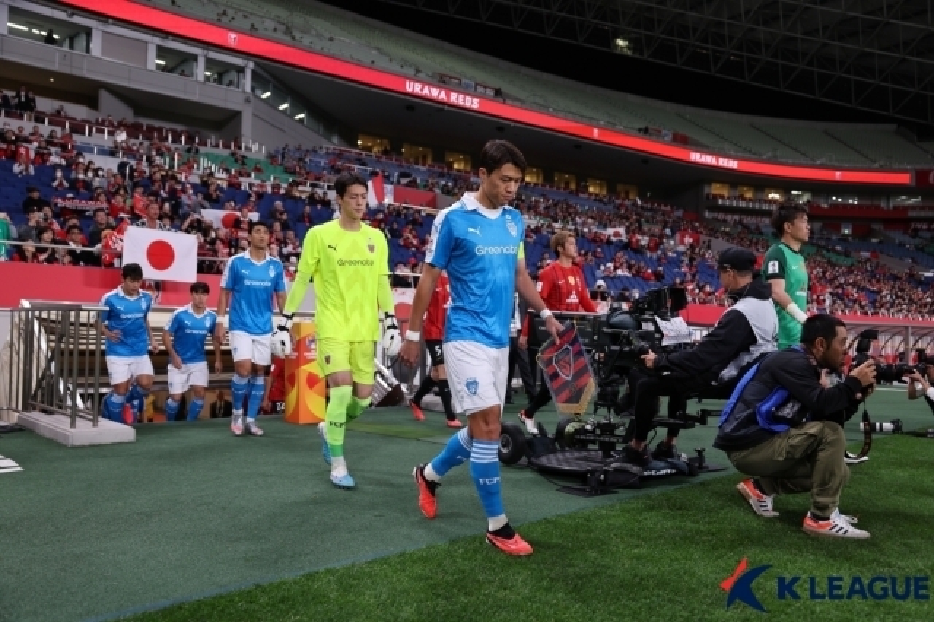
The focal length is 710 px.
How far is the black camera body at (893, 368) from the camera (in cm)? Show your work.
Edge pixels: (858, 335), (933, 364)
Real span ≈ 41.6 cm
Span in pixels = sqrt((933 - 858)^2 + (364 - 335)^2) = 80 px
Distance = focal length * real span / span in pixels = 710 * 41.6 / 80 = 369.2 cm
